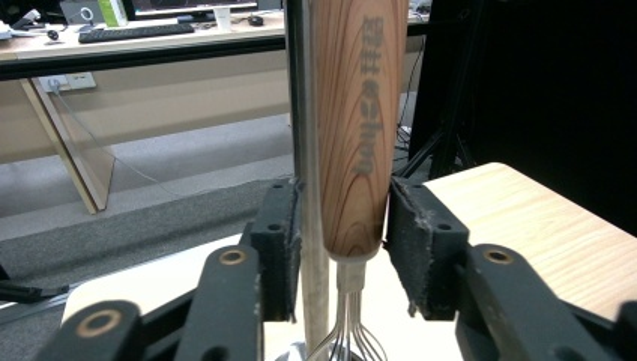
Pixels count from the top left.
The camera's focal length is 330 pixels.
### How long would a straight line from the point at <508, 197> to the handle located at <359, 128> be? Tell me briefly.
About 619 mm, straight-line.

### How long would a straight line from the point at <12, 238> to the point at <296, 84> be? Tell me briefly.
About 1795 mm, straight-line.

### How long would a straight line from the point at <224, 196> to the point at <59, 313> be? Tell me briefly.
About 768 mm, straight-line.

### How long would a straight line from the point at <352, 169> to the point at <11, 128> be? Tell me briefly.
About 1639 mm, straight-line.

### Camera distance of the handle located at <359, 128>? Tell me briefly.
Roughly 89 mm from the viewpoint.

